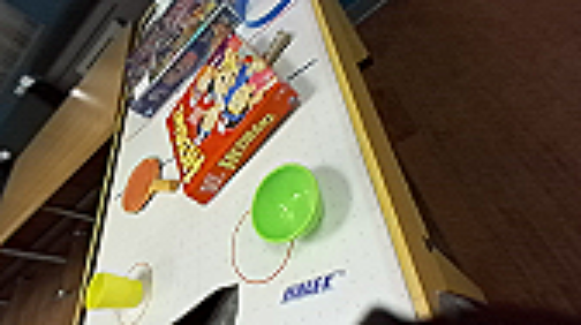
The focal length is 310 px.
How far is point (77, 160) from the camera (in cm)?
133.2
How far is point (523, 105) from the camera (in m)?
1.08
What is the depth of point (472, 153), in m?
1.12
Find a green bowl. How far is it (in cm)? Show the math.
Pixel: (288, 212)
Edge pixels: (287, 167), (287, 240)
Apparent size = 240 - 167 = 73 px
Real size ≈ 10.3 cm
Distance = focal length × real size / apparent size = 310 × 10.3 / 73 = 43.7 cm
